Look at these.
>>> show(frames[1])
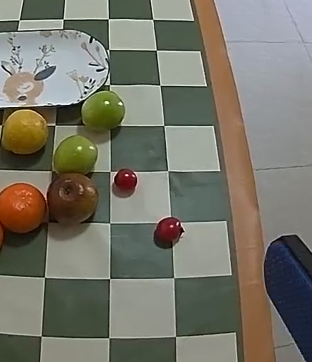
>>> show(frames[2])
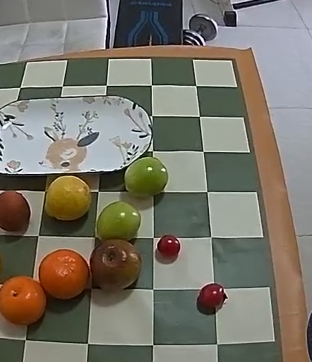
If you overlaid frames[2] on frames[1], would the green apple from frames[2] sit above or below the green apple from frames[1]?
Below.
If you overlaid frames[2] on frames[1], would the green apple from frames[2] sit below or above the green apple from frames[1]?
Below.
